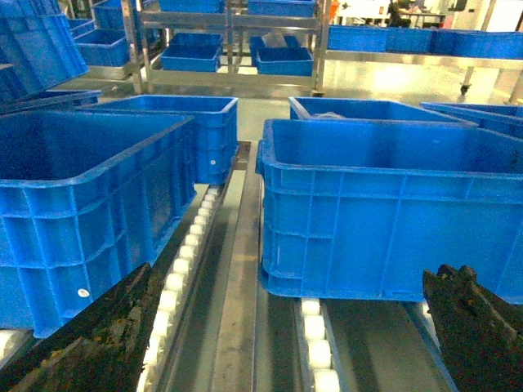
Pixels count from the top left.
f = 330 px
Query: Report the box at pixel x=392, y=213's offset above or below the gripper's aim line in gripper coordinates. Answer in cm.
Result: 11.2 down
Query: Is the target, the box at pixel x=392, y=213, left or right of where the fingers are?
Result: right
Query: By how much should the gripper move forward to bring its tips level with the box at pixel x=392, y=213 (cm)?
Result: 21.0
